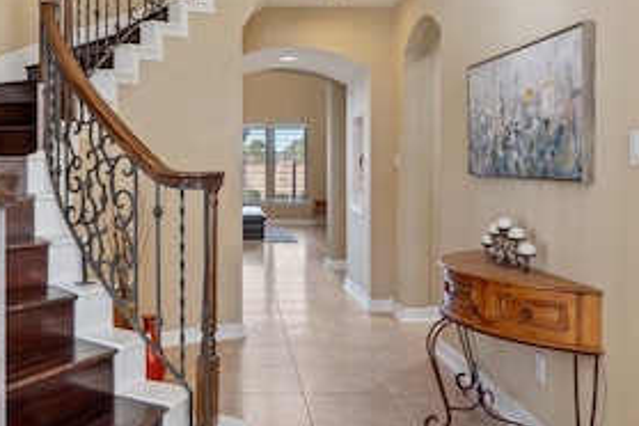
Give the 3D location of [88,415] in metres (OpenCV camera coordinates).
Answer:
(-0.84, 0.72, 2.30)

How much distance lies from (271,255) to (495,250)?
695 cm

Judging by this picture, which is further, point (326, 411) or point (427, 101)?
point (427, 101)

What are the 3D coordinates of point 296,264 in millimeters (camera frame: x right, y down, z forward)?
(-375, 695, 9210)

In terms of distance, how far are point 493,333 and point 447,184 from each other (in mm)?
1823

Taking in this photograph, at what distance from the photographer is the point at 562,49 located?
9.67 feet

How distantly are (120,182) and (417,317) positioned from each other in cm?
290

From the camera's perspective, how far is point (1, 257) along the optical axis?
1302 millimetres

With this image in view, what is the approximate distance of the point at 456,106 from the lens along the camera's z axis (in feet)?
14.3

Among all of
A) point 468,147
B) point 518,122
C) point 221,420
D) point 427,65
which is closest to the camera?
point 221,420

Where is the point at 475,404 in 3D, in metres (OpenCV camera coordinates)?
(0.82, 1.04, 3.86)

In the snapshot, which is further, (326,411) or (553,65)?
(326,411)

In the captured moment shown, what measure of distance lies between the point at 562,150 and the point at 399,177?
9.65ft

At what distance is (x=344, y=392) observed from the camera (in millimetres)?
3972

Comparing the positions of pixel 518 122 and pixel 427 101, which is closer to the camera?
pixel 518 122

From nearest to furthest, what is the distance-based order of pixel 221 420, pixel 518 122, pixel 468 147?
pixel 221 420
pixel 518 122
pixel 468 147

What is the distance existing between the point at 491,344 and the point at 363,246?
2.64 metres

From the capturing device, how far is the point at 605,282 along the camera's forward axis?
2738mm

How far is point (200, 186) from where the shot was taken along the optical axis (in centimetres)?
259

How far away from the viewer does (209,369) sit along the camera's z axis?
260cm

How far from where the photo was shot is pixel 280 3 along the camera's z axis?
17.7 feet

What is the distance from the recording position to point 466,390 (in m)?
3.90

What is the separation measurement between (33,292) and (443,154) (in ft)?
9.71
